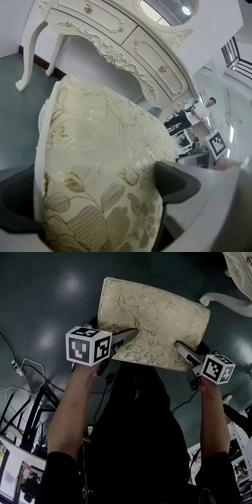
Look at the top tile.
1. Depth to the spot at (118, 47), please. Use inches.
13.3 in
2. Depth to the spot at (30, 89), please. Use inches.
15.0 in
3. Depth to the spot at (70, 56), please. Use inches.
26.3 in
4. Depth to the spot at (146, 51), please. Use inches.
13.0 in
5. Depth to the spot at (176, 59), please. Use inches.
13.8 in
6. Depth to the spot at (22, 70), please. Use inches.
13.8 in
